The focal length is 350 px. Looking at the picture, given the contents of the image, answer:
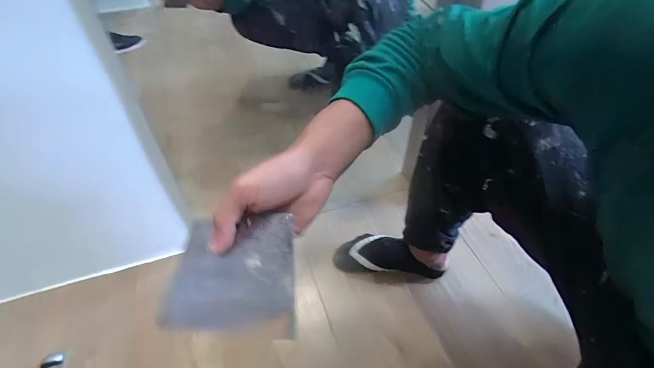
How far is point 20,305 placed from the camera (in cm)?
80.0

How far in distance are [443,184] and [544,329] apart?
47.3 centimetres

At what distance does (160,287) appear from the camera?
831 millimetres

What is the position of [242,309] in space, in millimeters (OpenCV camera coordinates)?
(-67, 98, 274)

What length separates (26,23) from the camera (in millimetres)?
495

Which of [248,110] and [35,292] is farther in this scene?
[248,110]

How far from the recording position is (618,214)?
0.306 metres

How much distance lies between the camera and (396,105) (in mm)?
377

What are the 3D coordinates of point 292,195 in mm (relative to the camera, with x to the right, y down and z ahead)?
(-31, 11, 317)

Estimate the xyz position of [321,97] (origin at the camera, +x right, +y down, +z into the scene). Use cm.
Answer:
(-1.9, -32.8, 132.2)

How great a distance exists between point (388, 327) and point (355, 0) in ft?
2.562

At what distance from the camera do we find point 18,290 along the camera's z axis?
781 mm

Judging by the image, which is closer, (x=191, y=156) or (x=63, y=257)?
(x=63, y=257)

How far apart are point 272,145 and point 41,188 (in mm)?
652

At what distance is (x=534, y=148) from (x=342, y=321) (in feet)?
1.885

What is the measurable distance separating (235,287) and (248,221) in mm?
57

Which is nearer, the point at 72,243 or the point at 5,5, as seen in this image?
the point at 5,5

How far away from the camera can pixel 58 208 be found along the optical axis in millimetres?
696

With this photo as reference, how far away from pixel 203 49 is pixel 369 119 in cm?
145.0

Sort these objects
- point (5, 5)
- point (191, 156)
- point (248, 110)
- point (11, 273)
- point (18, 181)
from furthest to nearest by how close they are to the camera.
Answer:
point (248, 110), point (191, 156), point (11, 273), point (18, 181), point (5, 5)

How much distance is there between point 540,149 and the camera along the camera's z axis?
1.493 feet

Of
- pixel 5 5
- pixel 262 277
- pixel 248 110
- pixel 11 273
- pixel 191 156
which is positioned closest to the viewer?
pixel 262 277

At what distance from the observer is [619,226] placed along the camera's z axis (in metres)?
0.305
